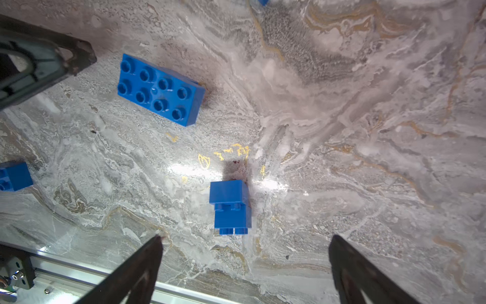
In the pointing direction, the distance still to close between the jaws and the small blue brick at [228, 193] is six centimetres.
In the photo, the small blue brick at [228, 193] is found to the left of the gripper.
